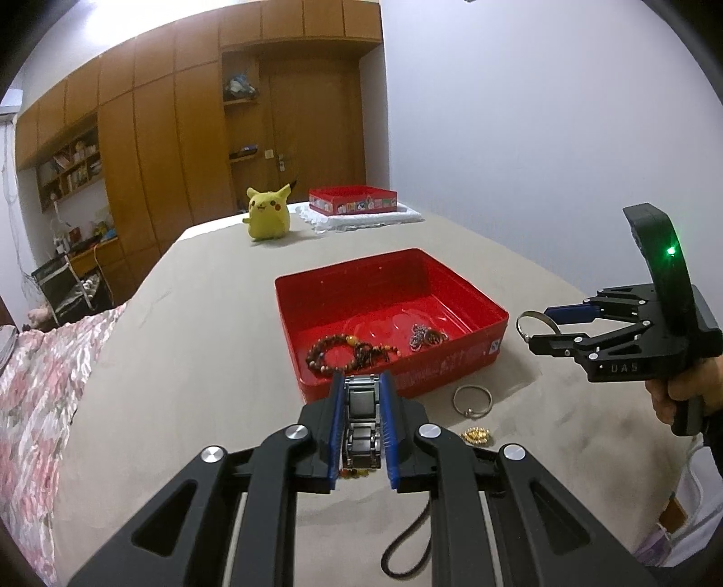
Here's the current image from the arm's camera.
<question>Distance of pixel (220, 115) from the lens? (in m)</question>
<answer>Approximately 1.49 m</answer>
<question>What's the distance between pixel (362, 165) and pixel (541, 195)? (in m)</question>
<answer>Approximately 2.13 m</answer>
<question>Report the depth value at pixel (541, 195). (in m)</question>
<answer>Approximately 0.96 m</answer>
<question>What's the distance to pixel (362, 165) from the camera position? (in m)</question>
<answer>Approximately 2.67 m</answer>
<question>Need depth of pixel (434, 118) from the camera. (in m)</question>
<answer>Approximately 1.43 m</answer>
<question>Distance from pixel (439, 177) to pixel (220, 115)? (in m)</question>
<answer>Approximately 1.65 m</answer>
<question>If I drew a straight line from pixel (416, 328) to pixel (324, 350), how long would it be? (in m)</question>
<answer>Approximately 0.13 m</answer>
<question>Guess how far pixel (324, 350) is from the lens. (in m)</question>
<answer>Approximately 0.36 m</answer>
